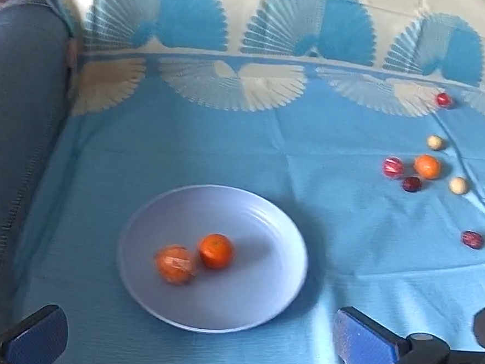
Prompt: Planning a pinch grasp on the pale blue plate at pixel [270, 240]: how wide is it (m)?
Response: 0.195 m

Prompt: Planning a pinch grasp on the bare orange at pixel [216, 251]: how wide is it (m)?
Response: 0.037 m

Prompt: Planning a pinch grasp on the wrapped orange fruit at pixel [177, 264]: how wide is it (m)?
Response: 0.038 m

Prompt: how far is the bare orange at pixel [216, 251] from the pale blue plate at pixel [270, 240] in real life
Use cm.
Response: 7.3 cm

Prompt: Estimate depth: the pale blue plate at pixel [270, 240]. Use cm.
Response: 45.1 cm

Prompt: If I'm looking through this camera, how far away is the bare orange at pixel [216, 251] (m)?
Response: 0.413 m

